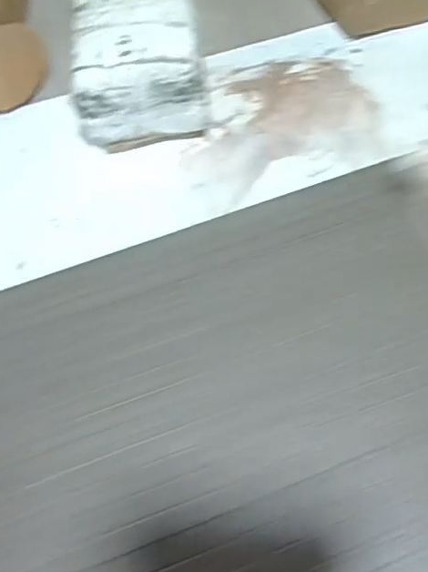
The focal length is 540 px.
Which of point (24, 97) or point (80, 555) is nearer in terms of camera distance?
point (80, 555)

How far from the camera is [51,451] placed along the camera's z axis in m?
0.346

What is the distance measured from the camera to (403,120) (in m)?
0.566

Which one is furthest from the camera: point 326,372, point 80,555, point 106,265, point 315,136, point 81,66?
point 315,136

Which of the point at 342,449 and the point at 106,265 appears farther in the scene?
the point at 106,265

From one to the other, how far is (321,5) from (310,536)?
606 mm

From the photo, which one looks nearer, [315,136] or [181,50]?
[181,50]

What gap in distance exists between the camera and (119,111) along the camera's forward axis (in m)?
0.513

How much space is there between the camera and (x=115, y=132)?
1.753 ft

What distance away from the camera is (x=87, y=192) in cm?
53.5

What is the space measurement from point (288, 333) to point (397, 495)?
0.396 ft

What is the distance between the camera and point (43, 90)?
622 millimetres

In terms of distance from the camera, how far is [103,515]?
32.3 centimetres

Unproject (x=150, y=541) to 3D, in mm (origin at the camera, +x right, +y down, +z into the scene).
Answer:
(-37, 151, 314)

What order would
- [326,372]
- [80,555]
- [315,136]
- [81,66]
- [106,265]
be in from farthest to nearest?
[315,136]
[81,66]
[106,265]
[326,372]
[80,555]

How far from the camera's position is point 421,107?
0.573 metres

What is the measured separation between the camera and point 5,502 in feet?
1.088

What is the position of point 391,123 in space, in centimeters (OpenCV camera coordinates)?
(18.6, -17.0, 56.5)

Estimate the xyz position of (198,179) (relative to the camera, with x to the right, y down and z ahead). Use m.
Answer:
(-0.014, -0.104, 0.533)

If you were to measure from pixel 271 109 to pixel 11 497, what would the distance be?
450 mm

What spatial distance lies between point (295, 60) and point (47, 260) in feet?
1.194

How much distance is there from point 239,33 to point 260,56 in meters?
0.050

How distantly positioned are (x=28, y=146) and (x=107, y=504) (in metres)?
0.401
